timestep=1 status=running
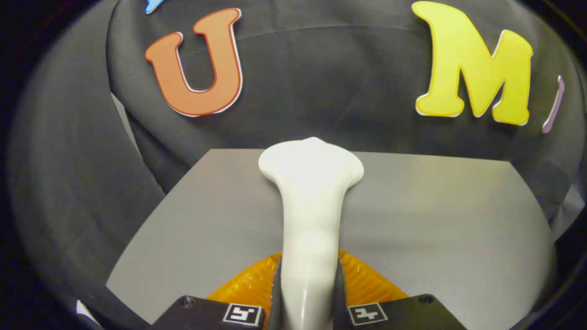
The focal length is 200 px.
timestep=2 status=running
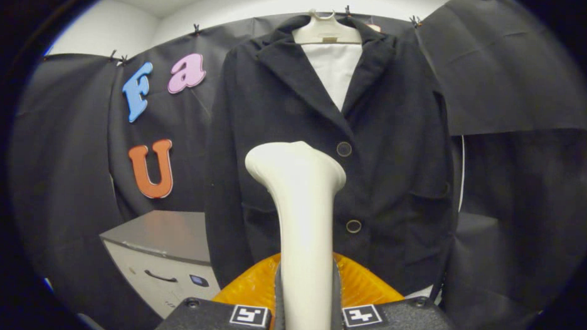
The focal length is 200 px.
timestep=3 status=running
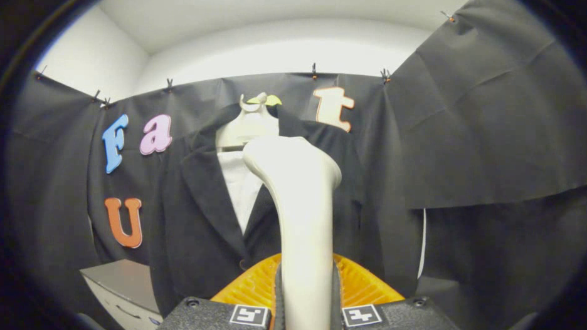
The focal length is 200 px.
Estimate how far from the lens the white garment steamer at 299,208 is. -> about 12.2 centimeters
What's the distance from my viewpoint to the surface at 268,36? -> about 119.4 centimeters
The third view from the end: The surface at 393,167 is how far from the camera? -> about 19.6 centimeters
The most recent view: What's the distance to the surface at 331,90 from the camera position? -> about 91.5 centimeters
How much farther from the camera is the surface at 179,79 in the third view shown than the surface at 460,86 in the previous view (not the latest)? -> 52.7 centimeters
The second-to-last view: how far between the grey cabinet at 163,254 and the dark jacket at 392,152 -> about 50.6 centimeters
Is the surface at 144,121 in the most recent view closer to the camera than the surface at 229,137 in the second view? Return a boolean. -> false
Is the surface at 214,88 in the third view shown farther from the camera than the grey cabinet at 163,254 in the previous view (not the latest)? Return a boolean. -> true
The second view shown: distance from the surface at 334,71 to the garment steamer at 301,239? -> about 32.3 centimeters
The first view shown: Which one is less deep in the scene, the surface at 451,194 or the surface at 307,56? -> the surface at 451,194
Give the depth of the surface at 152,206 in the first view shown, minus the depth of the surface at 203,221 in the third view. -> 23.9 centimeters
